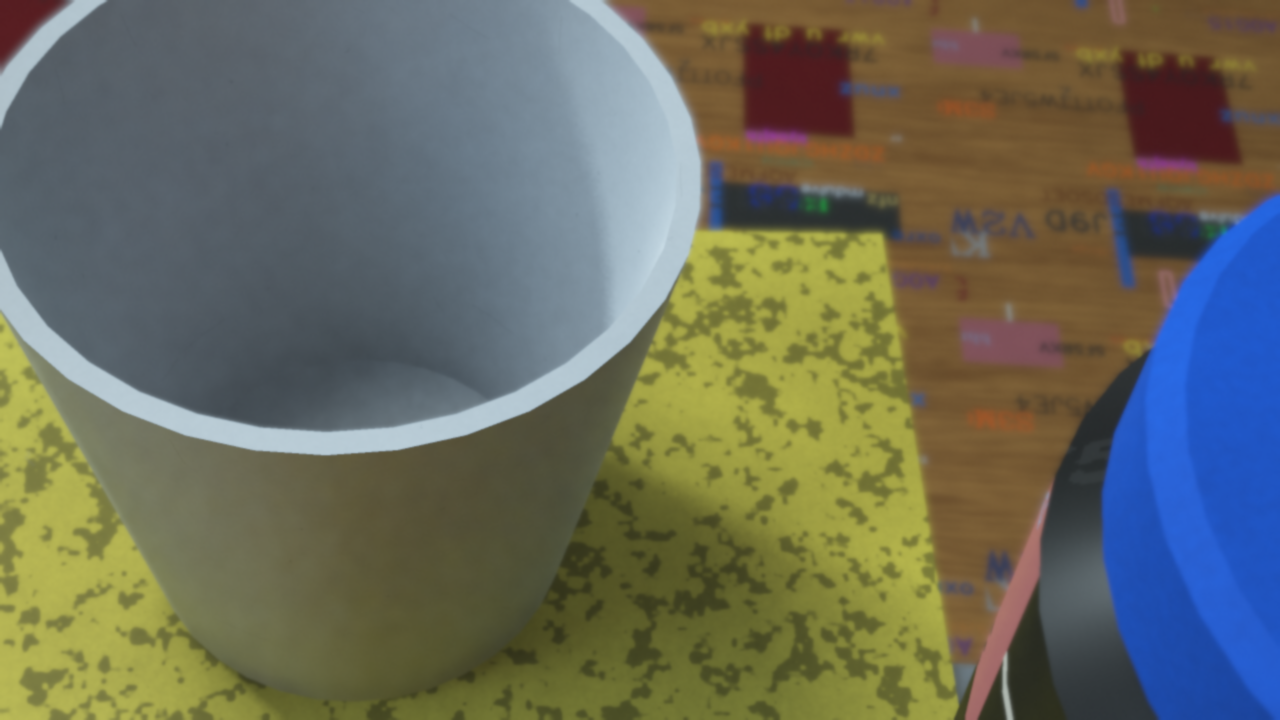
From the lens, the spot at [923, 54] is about 1.411 metres away.
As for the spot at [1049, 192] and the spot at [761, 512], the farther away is the spot at [1049, 192].
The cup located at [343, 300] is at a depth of 0.306 metres.
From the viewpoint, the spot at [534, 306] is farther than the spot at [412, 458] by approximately 0.075 metres.
